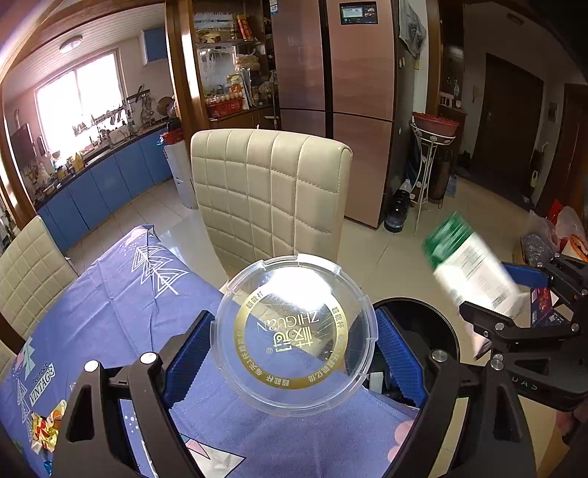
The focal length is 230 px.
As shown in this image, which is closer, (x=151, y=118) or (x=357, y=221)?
(x=357, y=221)

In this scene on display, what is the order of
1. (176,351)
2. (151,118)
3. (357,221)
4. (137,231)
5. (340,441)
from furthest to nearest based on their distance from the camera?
(151,118) → (357,221) → (137,231) → (340,441) → (176,351)

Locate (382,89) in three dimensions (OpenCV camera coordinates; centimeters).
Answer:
(47.3, -85.9, 91.5)

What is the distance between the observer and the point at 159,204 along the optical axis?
2.225 m

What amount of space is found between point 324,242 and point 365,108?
112.1cm

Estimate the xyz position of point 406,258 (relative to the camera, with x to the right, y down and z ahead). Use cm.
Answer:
(74.3, 5.3, 135.9)

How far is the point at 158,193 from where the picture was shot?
8.009 ft

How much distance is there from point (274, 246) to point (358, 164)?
1.129 metres

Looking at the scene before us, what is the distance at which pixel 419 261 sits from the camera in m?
1.328

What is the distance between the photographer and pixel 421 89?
3.855 feet

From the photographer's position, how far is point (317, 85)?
111.5 cm

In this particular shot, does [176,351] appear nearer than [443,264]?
Yes

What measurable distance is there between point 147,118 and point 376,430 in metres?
3.781

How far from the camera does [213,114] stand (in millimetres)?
1379

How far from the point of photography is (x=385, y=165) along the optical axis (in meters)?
1.215

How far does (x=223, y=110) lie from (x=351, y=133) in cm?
93.1

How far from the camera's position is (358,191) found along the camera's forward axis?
4.793 feet

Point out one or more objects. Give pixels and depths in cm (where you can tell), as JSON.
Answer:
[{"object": "worktop", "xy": [121, 302], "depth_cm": 34.1}, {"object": "clear round lid", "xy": [294, 335]}]
